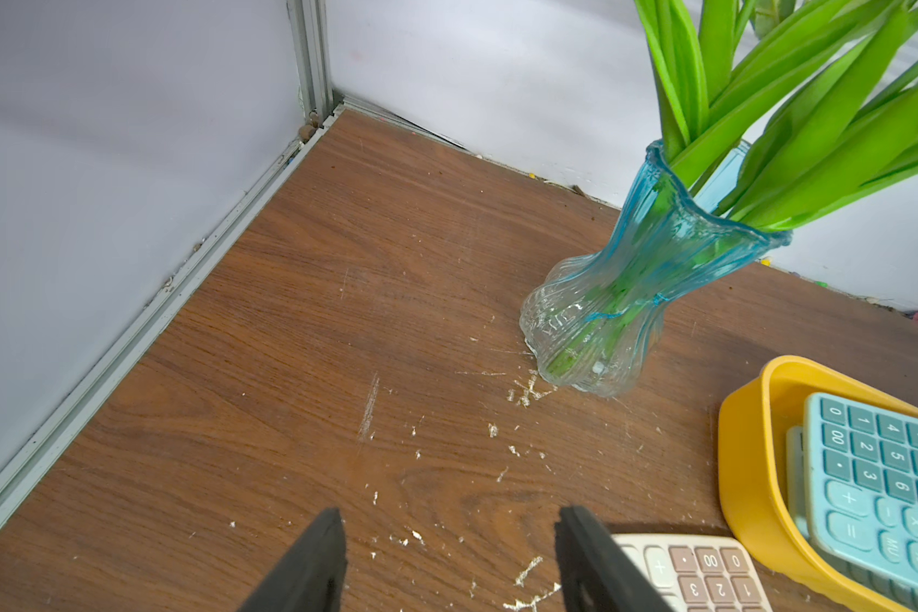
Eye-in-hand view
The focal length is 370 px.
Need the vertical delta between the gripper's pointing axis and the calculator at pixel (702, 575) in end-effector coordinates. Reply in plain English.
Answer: Target offset 7.3 in down.
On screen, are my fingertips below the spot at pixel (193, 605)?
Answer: No.
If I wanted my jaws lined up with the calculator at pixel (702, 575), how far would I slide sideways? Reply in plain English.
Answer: 7.3 in right, approximately.
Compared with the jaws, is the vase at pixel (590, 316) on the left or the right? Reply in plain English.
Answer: Right.
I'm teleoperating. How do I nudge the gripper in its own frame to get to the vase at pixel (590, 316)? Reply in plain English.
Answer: It's 4.3 in right, 1.4 in down and 7.3 in forward in the gripper's frame.
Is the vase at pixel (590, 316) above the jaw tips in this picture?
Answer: Yes.
